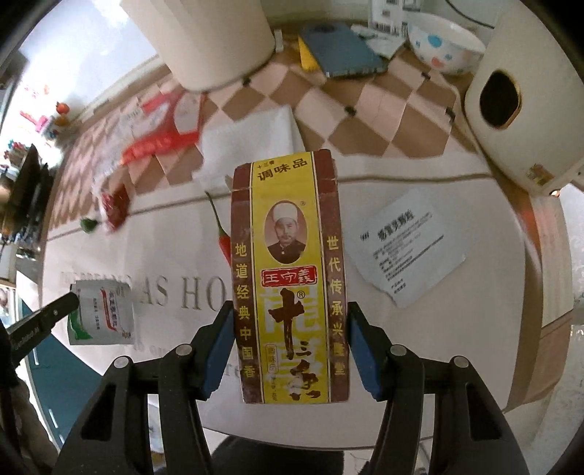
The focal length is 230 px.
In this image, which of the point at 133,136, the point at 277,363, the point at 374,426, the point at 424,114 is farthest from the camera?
the point at 133,136

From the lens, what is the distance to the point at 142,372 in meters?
0.061

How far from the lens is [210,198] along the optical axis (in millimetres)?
192

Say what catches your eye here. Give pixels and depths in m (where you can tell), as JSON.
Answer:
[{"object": "spotted bowl", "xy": [445, 43]}, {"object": "cream appliance", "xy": [525, 106]}, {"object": "yellow-and-brown seasoning box", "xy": [289, 270], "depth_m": 0.102}, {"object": "sachet", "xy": [102, 314], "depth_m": 0.151}, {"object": "dark notebook", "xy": [343, 51]}, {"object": "white leaflet", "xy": [405, 248], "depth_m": 0.150}]

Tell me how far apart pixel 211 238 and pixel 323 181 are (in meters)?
0.115

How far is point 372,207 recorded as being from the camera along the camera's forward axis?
0.524 feet

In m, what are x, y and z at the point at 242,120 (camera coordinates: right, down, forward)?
(-0.048, -0.128, 0.203)

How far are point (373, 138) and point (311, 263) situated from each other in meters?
0.137

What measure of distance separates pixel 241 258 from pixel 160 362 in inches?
2.39

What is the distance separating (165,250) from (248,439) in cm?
19.1

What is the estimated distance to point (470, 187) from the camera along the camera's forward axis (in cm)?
14.7

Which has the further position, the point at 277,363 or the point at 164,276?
the point at 164,276

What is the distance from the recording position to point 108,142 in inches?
9.97

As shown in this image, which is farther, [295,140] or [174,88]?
[174,88]

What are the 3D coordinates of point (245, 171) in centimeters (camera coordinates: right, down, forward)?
(-2.3, -4.0, 11.5)

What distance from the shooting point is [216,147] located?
0.203m

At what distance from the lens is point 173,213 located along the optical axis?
0.654 ft

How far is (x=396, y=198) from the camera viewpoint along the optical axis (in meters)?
0.157
